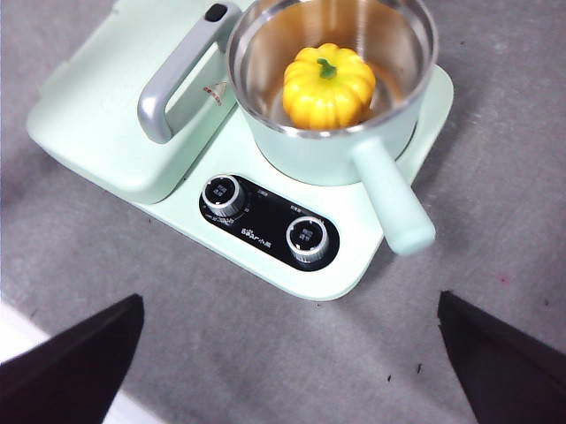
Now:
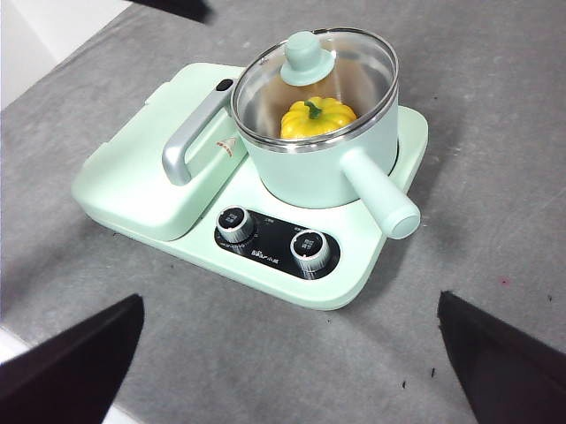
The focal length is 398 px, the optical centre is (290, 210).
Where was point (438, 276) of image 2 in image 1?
[436, 266]
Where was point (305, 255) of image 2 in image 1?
[302, 248]
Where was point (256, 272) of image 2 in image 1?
[246, 254]
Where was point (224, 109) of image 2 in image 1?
[214, 45]
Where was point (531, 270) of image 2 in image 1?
[533, 271]
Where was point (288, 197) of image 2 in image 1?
[287, 169]
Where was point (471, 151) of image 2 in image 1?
[492, 120]
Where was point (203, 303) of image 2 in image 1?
[185, 268]
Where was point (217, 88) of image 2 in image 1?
[207, 17]
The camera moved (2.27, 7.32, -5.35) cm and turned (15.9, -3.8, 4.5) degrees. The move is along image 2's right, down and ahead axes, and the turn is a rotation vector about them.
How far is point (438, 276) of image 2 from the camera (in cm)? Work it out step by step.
Same point in image 1: (436, 266)
Lens distortion: small
Without the rotation = (436, 266) rotated by (-15.9, 3.8, -4.5) degrees = (489, 375)
Shift in y = 375 - 276 = 99 px
Pixels from centre = 375 - 210 = 165 px
Depth = (focal length · move down - pixels from centre · move ahead) / shift = (398 · 7.32 - 165 · (-5.35)) / 99 = (2913.36 - (-882.75)) / 99 = 3796.11 / 99 = 38.3 cm
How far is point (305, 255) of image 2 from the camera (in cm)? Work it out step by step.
Same point in image 1: (302, 248)
Lens distortion: small
Without the rotation = (302, 248) rotated by (-15.9, 3.8, -4.5) degrees = (338, 364)
Shift in y = 364 - 255 = 109 px
Pixels from centre = 364 - 210 = 154 px
Depth = (focal length · move down - pixels from centre · move ahead) / shift = (398 · 7.32 - 154 · (-5.35)) / 109 = (2913.36 - (-823.9)) / 109 = 3737.26 / 109 = 34.3 cm
